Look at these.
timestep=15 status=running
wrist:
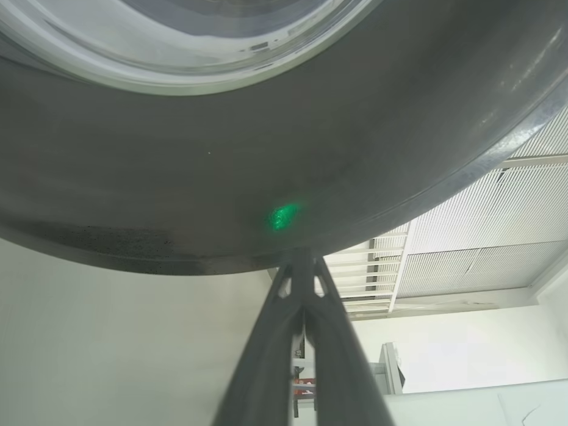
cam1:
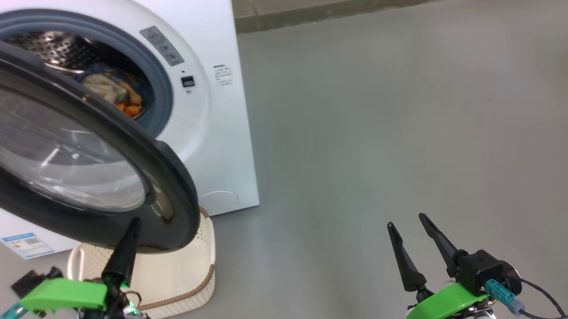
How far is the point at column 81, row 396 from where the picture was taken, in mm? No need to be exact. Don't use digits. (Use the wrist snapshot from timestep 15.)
five hundred seventy millimetres

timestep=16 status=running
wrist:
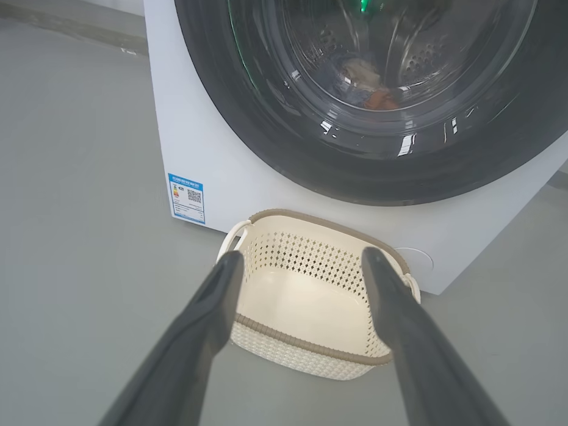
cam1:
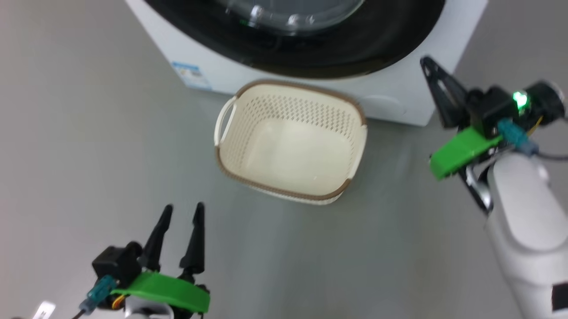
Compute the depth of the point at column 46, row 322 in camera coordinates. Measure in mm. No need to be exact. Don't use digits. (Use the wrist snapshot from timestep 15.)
five hundred twenty-two millimetres

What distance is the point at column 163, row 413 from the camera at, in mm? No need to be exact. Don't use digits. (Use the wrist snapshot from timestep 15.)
eight hundred three millimetres

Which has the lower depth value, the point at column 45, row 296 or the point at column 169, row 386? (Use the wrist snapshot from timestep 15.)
the point at column 45, row 296

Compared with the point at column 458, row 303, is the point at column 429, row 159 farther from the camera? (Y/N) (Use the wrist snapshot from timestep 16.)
N

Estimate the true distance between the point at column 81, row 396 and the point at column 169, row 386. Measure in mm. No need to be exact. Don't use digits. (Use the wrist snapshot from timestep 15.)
three hundred thirteen millimetres

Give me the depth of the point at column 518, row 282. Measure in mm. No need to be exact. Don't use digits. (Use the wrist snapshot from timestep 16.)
six hundred fifty-one millimetres

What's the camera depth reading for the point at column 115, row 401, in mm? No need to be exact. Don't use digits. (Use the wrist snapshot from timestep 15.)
six hundred fifty-two millimetres

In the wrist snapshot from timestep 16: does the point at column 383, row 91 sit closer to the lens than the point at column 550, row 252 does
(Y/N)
Y

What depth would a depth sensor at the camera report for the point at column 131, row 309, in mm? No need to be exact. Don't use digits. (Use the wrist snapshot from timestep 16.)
four hundred ninety-three millimetres

